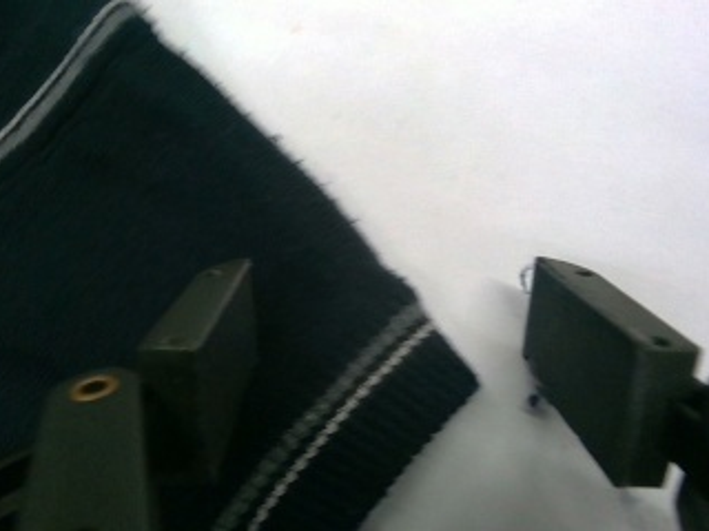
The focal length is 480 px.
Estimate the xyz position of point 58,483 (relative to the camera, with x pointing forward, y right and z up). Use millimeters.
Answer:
(50, -31, -23)

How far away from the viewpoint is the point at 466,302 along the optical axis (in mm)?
114

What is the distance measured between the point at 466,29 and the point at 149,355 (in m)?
0.13

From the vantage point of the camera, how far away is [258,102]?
5.43 inches

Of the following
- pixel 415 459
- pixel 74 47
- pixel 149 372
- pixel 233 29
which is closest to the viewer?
pixel 149 372

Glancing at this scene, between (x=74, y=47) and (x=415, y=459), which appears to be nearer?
(x=415, y=459)

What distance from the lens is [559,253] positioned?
4.58 inches

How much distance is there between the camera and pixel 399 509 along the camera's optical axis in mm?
92

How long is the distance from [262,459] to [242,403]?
0.01 m

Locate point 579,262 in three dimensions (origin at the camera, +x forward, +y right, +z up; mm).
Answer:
(115, 54, 1)

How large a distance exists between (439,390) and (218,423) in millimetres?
39

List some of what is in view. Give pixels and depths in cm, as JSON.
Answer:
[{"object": "vest", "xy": [45, 222], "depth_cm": 10.5}]

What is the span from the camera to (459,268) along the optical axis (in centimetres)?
11.7

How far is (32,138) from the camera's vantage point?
0.364 feet

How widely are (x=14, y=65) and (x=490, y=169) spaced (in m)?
0.12

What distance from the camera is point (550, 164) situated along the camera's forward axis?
12.5 cm

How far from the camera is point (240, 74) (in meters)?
0.14
